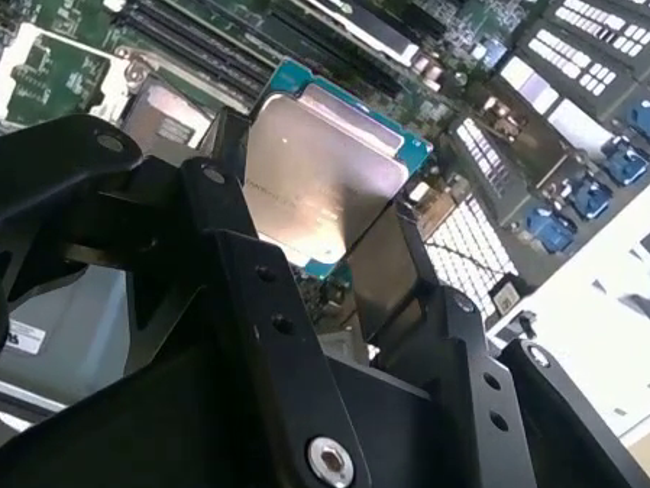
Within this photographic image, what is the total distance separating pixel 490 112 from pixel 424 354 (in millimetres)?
221

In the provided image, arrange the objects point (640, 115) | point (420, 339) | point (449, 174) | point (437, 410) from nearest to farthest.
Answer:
1. point (437, 410)
2. point (420, 339)
3. point (640, 115)
4. point (449, 174)

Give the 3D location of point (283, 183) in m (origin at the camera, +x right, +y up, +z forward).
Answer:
(-0.011, 0.016, 0.145)

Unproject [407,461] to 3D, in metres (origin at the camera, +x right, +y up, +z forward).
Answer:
(0.011, -0.029, 0.079)

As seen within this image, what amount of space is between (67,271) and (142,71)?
0.255 meters

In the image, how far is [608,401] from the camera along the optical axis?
21.88 inches

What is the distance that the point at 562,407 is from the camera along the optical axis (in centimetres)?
10.6

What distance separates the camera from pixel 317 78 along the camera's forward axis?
5.23 inches

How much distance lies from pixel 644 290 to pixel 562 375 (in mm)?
410

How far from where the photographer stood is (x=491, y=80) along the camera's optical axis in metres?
0.336

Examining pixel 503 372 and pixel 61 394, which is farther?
pixel 61 394

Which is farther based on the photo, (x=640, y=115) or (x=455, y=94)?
(x=455, y=94)

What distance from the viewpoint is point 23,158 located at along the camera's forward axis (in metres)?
0.087

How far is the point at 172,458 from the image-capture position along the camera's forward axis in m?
0.065

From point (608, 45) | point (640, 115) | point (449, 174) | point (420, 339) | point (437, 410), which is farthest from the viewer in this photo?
point (449, 174)

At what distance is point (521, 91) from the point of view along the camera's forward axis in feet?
1.008

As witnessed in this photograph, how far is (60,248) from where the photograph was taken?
0.312ft

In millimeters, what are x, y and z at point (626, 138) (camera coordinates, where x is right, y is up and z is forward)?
(126, 45, 244)

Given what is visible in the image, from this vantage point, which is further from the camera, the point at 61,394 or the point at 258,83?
the point at 258,83

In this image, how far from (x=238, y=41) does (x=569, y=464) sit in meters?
0.281

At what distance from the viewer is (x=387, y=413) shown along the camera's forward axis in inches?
3.36

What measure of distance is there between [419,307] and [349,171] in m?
0.040

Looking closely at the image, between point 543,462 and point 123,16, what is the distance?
0.298 metres
